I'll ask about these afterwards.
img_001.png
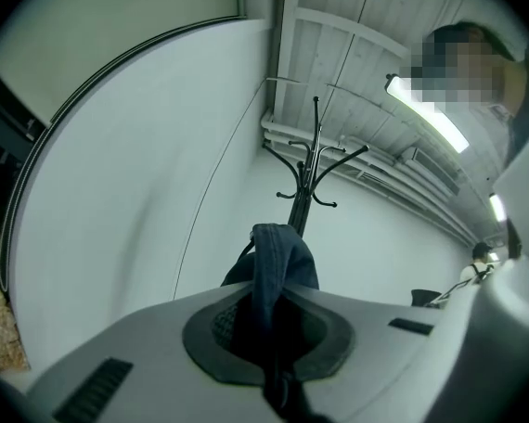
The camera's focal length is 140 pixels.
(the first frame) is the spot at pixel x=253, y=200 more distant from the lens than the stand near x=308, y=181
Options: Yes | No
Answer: Yes
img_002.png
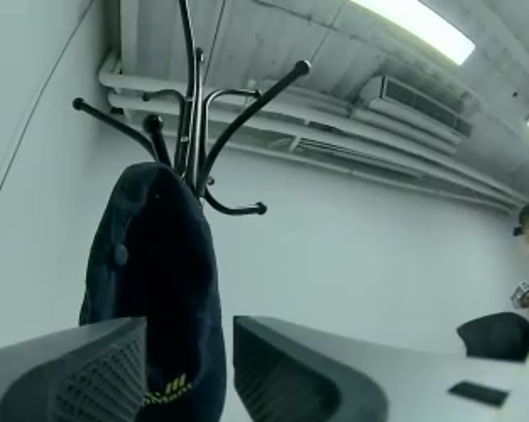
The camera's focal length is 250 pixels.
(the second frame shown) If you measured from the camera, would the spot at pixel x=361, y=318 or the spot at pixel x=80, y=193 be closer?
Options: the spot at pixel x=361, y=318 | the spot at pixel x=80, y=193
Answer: the spot at pixel x=80, y=193
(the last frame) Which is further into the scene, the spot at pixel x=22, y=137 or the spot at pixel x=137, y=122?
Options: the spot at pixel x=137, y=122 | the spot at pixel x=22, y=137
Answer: the spot at pixel x=137, y=122
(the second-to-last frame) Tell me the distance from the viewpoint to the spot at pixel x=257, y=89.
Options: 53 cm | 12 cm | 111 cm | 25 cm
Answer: 111 cm
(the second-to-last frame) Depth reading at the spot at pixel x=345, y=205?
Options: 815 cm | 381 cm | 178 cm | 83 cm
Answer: 178 cm
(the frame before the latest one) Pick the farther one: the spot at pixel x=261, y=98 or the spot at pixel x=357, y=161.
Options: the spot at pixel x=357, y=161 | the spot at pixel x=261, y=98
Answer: the spot at pixel x=357, y=161
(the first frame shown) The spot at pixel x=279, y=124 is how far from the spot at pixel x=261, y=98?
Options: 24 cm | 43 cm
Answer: 43 cm
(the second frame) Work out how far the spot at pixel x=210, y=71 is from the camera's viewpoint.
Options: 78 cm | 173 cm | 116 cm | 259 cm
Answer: 173 cm
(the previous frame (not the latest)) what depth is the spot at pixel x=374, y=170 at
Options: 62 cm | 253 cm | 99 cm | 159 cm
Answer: 159 cm
